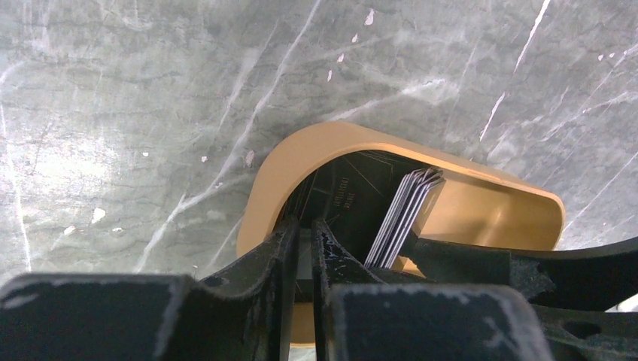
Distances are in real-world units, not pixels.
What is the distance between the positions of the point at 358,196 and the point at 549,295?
103mm

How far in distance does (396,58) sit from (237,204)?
104 mm

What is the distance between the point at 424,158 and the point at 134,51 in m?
0.117

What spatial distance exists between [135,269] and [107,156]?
0.187 feet

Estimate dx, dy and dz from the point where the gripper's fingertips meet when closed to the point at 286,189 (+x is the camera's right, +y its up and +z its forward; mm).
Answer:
(-5, 15, -31)

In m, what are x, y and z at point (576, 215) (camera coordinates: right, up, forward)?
(0.227, -0.029, 0.281)

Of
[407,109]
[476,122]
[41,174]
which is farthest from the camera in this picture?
[476,122]

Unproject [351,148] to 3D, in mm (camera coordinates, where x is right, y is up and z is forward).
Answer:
(12, 13, 120)

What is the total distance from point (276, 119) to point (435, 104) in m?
0.089

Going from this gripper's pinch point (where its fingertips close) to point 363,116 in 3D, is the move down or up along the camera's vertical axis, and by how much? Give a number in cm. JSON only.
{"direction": "up", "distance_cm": 5.1}

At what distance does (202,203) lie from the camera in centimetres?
15.1

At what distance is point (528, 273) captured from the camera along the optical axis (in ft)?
0.520

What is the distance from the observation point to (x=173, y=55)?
4.80 inches

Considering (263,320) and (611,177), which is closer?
(263,320)

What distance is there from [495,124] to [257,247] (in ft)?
0.561

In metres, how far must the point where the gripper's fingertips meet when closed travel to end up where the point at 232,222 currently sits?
0.038

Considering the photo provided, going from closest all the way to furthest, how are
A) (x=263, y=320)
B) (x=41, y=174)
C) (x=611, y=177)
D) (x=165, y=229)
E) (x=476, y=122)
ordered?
(x=263, y=320), (x=41, y=174), (x=165, y=229), (x=476, y=122), (x=611, y=177)

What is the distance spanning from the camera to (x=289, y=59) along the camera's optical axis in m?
0.138

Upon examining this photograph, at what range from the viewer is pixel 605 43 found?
206 millimetres

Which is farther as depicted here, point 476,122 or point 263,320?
point 476,122

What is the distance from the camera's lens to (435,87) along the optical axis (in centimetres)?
17.2

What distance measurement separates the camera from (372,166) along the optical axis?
0.165m

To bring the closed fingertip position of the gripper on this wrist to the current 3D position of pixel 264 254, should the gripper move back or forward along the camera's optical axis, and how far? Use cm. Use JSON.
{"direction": "back", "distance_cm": 5.4}

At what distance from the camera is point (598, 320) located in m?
0.098

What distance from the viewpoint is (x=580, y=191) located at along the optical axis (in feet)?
0.879

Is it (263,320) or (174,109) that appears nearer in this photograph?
(263,320)

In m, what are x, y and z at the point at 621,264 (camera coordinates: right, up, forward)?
(0.131, -0.036, 0.139)
